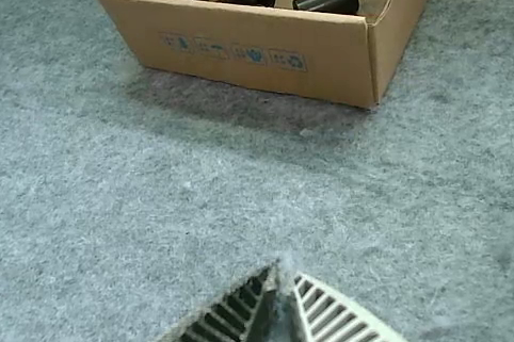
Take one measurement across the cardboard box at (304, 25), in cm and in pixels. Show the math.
Physical span ≈ 15.9 cm
Edges: (115, 25), (414, 25)
Apparent span = 414 − 115 = 299 px
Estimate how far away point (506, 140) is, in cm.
21.3
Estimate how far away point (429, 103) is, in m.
0.232
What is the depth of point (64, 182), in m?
0.251
